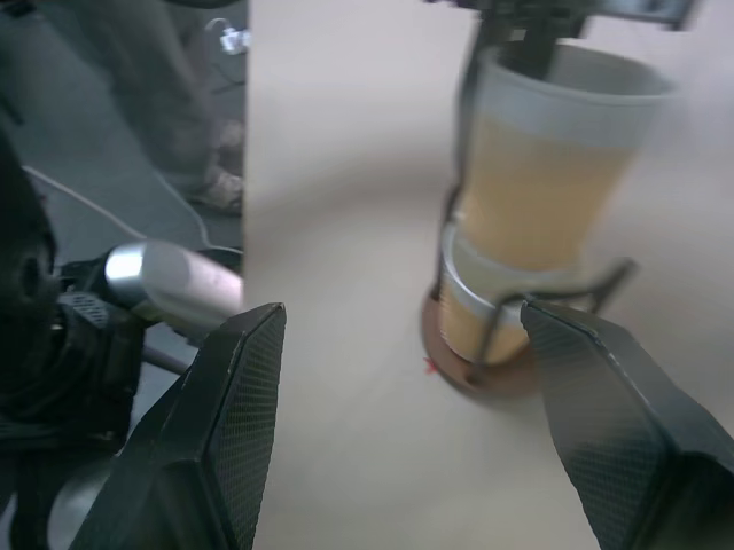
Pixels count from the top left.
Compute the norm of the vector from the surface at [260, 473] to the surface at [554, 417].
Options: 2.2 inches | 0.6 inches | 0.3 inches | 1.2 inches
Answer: 2.2 inches
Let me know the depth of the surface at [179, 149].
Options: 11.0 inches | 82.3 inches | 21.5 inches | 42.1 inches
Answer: 42.1 inches
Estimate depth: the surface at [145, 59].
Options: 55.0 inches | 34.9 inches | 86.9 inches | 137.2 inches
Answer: 34.9 inches
